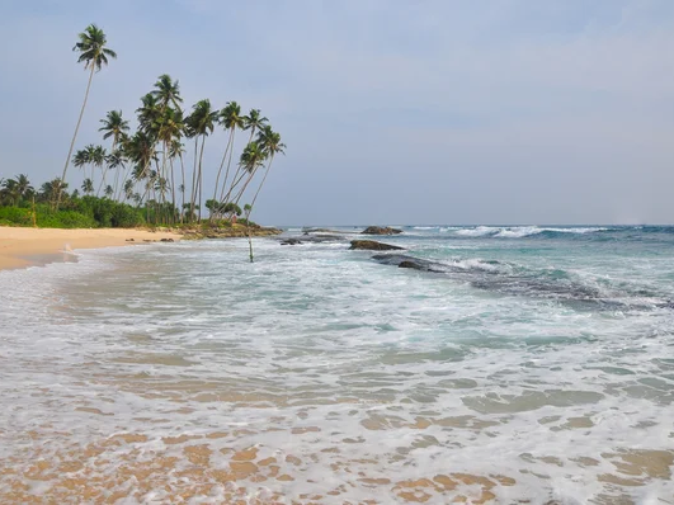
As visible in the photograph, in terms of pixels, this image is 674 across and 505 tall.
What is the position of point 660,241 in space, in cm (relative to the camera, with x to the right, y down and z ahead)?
(2451, -81, 3785)

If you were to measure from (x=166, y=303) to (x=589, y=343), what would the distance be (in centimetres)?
676

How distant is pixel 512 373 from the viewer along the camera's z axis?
484cm

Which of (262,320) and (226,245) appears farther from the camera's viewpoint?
(226,245)

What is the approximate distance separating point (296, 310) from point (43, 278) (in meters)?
7.16

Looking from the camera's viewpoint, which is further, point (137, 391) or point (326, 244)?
point (326, 244)

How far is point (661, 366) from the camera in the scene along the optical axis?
5162 mm

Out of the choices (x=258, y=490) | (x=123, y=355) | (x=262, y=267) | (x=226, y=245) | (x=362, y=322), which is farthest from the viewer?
(x=226, y=245)

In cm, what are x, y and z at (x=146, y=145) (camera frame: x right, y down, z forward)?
(-2312, -1301, 5871)

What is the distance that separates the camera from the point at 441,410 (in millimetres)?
3770

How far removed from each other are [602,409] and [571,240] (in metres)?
45.3

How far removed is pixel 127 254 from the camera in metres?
23.5

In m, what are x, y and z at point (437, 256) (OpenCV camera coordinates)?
(4.83, 0.22, 23.80)

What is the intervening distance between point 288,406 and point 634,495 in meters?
2.22

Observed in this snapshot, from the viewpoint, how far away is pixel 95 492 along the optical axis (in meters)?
2.26

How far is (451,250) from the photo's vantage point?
30.1 m

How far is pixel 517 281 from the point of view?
1335 centimetres

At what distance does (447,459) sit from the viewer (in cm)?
287

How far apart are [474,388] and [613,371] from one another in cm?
166

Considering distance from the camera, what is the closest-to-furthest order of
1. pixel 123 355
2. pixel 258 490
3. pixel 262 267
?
1. pixel 258 490
2. pixel 123 355
3. pixel 262 267

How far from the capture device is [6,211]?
41899 millimetres

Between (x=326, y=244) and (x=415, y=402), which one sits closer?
(x=415, y=402)

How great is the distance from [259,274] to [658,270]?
13.1 m
